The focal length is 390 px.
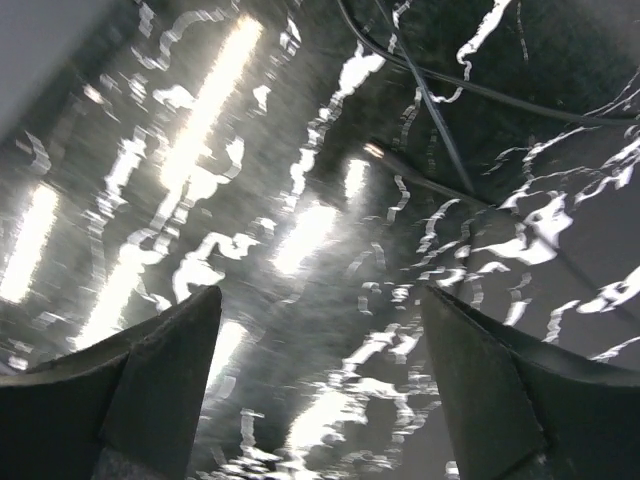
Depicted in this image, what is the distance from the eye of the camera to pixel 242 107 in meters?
0.21

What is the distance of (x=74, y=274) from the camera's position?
0.924 ft

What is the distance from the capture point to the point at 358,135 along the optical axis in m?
0.20

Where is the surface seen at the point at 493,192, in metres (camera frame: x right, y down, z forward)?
(0.087, -0.027, 0.201)

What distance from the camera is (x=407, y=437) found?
0.27m

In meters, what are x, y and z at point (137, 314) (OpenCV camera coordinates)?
(-0.136, 0.051, 0.283)

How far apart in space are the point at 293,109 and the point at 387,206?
0.236 feet

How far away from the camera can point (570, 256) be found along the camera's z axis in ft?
0.67

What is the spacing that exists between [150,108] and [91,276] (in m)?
0.13

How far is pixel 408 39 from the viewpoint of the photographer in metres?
0.18

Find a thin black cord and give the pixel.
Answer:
(430,100)

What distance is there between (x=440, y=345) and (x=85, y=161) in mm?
236

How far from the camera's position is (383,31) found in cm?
18.3

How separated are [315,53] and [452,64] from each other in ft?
0.22

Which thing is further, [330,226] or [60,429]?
[330,226]

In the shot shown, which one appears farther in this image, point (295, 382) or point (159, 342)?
point (295, 382)

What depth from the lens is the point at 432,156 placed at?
0.657 feet

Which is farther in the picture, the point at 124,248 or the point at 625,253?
the point at 124,248
